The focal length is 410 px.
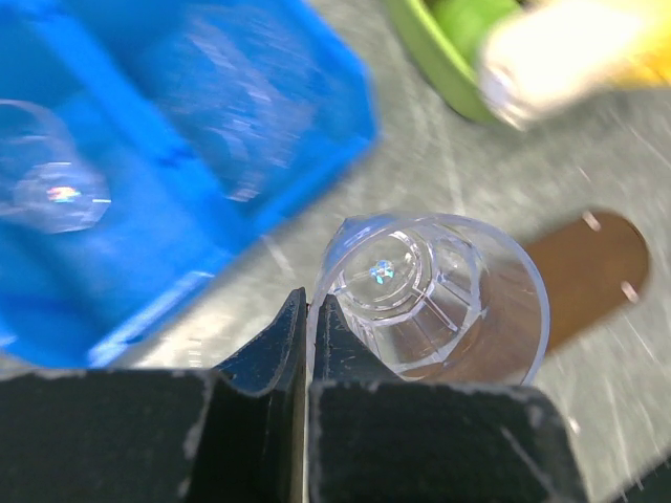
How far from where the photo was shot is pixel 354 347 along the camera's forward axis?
0.310 feet

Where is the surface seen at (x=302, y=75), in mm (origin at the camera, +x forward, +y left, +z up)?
(347, 27, 151)

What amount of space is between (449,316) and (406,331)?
0.023m

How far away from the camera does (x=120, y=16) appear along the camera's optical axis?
345 millimetres

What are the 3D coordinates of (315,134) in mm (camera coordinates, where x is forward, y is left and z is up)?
(406, 19, 118)

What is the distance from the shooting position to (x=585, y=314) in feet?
1.286

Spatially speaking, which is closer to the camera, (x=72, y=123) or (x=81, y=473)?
(x=81, y=473)

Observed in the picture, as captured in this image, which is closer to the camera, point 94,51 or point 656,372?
point 94,51

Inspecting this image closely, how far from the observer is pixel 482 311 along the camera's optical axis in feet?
0.578

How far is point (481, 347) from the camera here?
0.171m

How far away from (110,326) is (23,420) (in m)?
0.362

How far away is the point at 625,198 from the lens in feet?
1.486

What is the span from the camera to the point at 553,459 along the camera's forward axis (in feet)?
0.100

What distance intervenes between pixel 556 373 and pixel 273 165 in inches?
13.60

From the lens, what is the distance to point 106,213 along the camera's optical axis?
0.364 m

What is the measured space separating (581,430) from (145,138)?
46.1 cm

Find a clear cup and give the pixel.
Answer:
(435, 299)

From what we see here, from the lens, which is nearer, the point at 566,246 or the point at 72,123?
the point at 72,123
